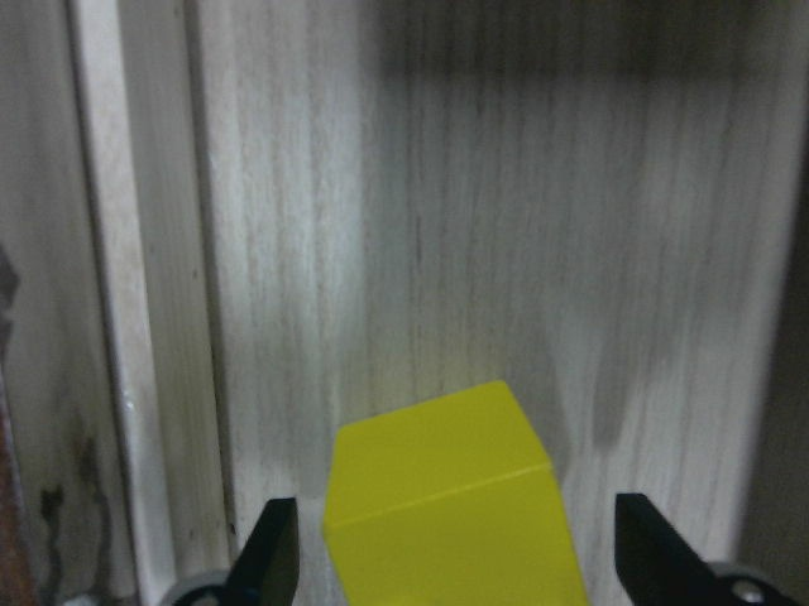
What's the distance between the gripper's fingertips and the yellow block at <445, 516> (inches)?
1.7
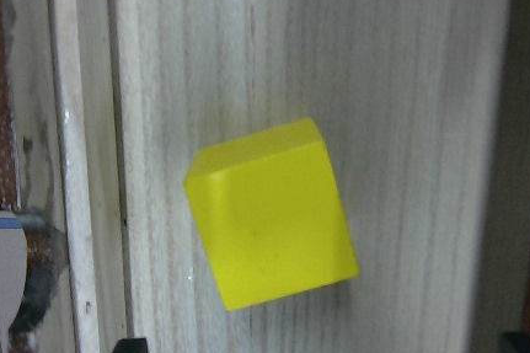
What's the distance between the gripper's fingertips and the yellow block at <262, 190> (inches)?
2.2
